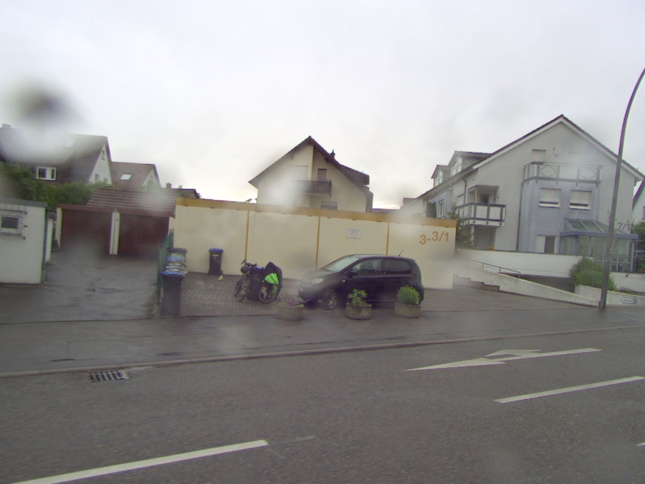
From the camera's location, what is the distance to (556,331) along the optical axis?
37.3 feet

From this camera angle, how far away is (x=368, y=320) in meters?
11.0

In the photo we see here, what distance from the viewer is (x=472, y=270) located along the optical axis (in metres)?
25.9

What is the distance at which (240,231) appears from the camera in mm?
19554

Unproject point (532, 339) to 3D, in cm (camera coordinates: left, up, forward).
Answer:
(-434, -196, 1003)

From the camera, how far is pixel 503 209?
32.6 meters

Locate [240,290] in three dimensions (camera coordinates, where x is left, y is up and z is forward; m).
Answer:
(2.47, -1.42, 14.05)

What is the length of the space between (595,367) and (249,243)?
1437 cm

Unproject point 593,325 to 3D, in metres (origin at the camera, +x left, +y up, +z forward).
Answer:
(-6.93, -2.08, 12.47)

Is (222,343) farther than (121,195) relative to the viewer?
No

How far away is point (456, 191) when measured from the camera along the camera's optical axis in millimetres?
36394

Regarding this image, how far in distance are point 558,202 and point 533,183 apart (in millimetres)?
1956

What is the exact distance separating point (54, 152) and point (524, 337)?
1582 inches

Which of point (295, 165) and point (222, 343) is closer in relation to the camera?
point (222, 343)

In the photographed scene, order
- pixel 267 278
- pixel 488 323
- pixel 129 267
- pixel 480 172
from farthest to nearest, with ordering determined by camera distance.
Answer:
pixel 480 172, pixel 129 267, pixel 267 278, pixel 488 323

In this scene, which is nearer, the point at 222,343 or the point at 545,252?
the point at 222,343

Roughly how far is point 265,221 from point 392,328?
1053cm

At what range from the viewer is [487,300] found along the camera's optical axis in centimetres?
1646

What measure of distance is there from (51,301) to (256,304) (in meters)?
4.87

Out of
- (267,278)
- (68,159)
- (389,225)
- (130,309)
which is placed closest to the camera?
(130,309)

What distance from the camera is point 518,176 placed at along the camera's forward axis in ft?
107

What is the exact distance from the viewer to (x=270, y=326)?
31.9 ft

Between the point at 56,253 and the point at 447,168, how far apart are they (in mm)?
29630
